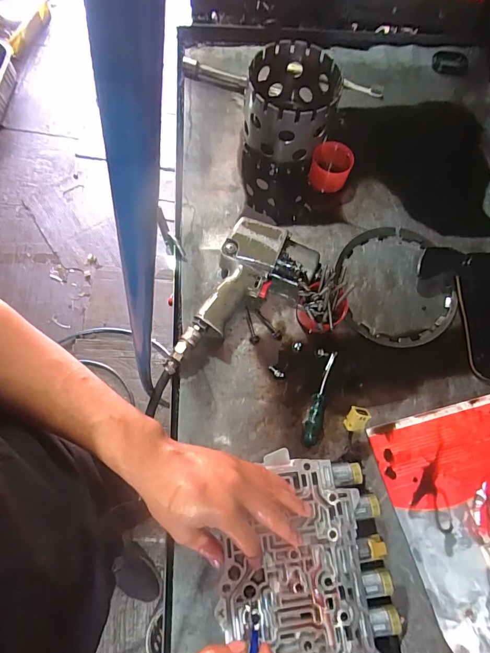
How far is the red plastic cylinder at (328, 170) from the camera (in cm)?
65.3
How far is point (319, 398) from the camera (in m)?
0.55
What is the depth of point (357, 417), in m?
0.49
